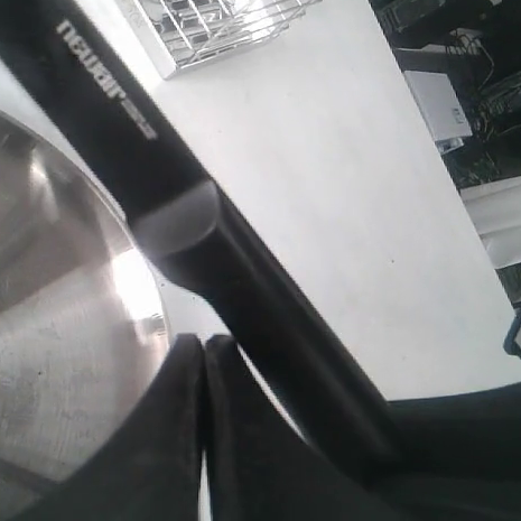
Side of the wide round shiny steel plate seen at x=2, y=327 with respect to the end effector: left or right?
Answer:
left
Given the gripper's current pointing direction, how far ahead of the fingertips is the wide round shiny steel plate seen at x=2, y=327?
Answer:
about 10.8 cm
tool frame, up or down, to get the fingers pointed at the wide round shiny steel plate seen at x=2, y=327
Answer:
down
